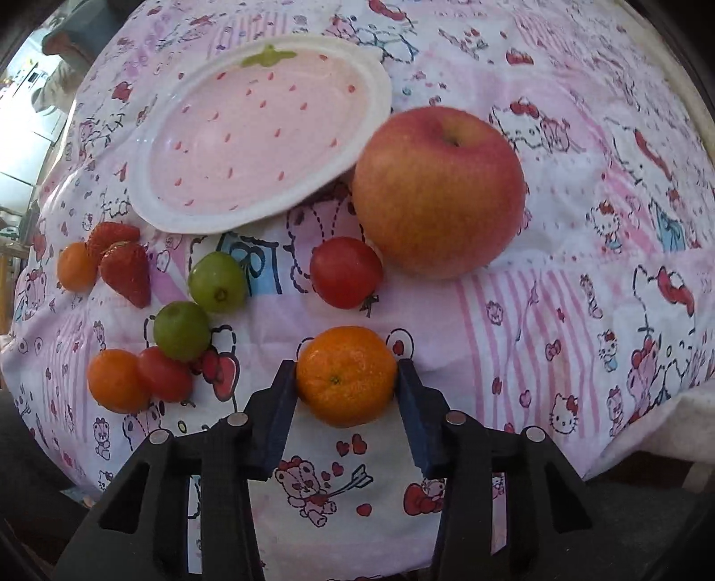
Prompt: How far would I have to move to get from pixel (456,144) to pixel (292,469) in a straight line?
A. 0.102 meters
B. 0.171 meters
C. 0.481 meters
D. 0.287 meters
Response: B

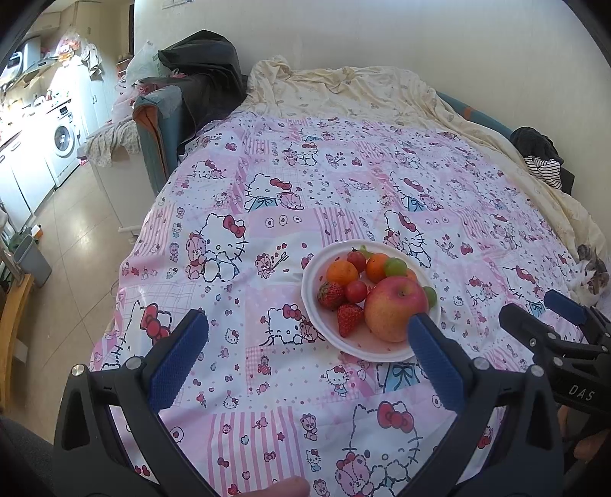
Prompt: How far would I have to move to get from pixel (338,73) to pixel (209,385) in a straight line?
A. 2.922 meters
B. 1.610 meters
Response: B

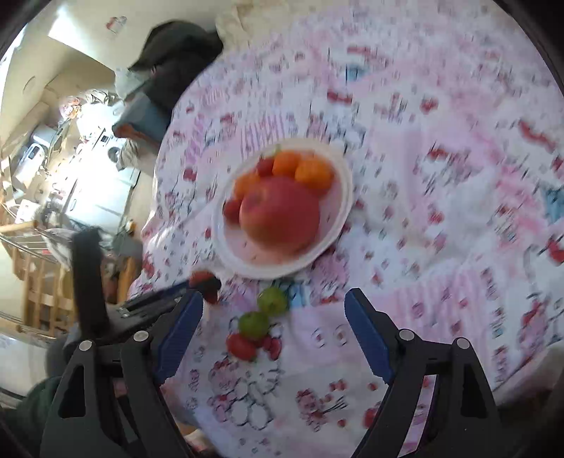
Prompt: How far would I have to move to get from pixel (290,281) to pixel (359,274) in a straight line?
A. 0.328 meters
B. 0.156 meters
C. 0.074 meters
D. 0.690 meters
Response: C

